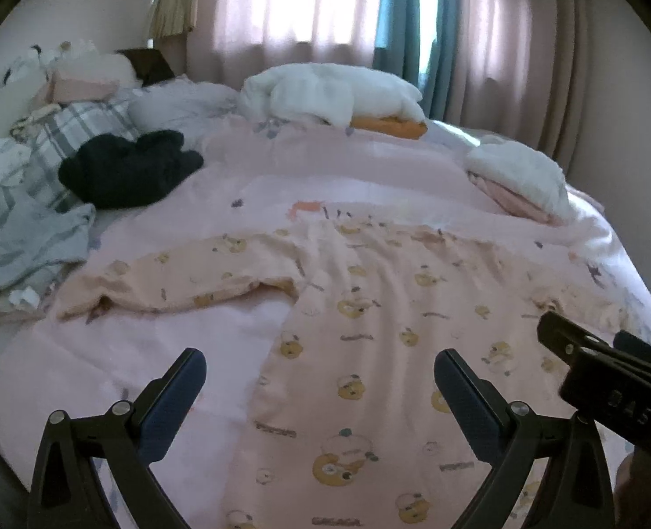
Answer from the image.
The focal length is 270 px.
- distance from the black garment seen at (125, 174) to the spot at (139, 109): 0.382 m
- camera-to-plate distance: not found
- the spot at (266, 461) depth: 0.145 m
